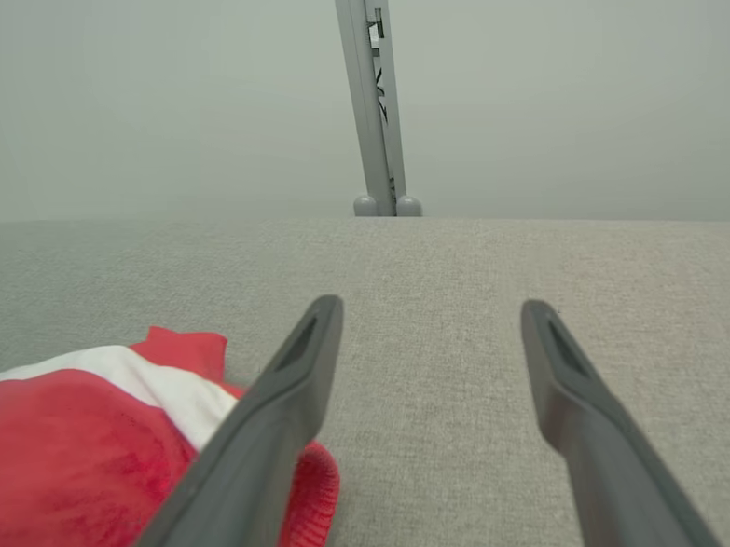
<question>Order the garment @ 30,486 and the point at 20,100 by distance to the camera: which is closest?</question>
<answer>garment @ 30,486</answer>
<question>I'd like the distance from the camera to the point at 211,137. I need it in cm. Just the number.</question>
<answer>74.6</answer>
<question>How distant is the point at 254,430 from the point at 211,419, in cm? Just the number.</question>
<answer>9.8</answer>
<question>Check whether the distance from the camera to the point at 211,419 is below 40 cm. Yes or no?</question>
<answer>yes</answer>
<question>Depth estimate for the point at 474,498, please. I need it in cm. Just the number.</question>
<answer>18.3</answer>
